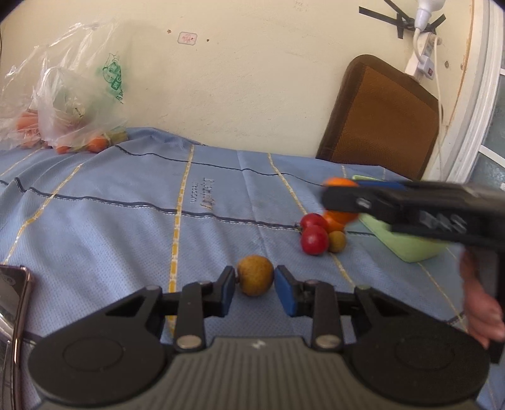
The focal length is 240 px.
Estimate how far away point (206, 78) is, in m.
0.393
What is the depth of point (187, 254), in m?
0.190
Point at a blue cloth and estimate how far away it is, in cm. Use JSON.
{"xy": [126, 221], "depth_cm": 20.1}
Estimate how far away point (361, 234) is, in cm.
30.4
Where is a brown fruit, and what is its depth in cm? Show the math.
Pixel: (255, 279)
Opposite edges: (252, 254), (259, 296)
Apparent size = √((259 − 252)² + (296 − 254)²) = 43 px
Physical size ≈ 2.8 cm
Depth = focal length × physical size / apparent size = 240 × 2.8 / 43 = 15.6 cm
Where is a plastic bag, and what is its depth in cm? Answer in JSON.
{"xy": [73, 104], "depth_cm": 25.9}
